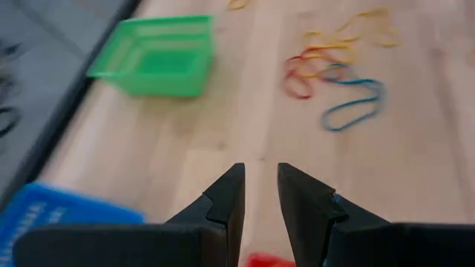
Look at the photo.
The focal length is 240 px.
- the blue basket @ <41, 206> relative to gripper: Left: 22.7 cm; down: 10.6 cm; forward: 12.1 cm
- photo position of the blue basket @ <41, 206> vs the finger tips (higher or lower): Lower
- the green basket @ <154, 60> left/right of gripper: Left
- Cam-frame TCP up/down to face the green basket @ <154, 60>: Up
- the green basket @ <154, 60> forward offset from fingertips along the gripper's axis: 31.1 cm
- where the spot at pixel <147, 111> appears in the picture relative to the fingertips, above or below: Above
